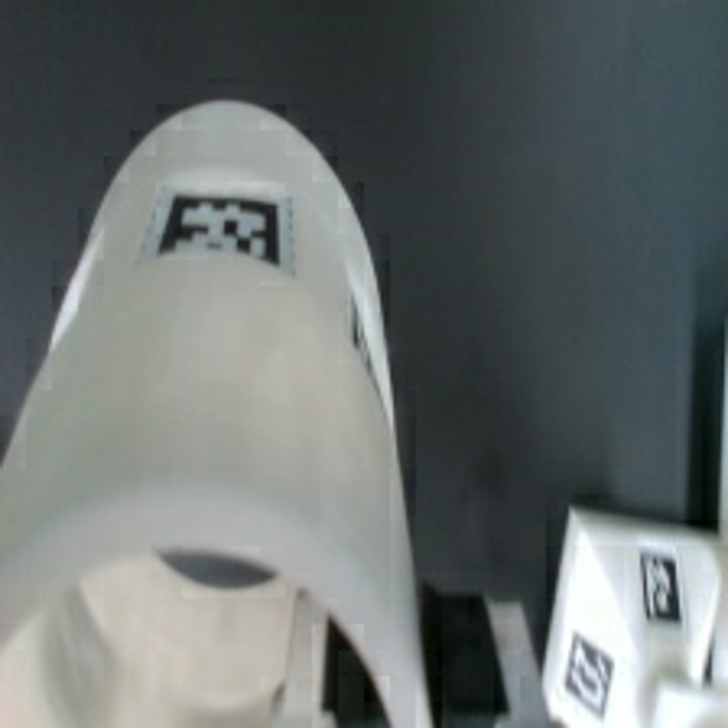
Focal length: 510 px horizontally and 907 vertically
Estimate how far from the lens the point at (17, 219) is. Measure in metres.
About 0.211 metres.
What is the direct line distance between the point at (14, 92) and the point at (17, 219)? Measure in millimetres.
About 29 millimetres, straight-line.
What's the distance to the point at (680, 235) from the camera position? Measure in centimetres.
It's about 24.7 centimetres away.
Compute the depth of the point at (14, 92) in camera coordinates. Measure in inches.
8.0 inches.
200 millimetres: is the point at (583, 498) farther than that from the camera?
yes
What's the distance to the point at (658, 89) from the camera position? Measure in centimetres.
23.4 centimetres, roughly.
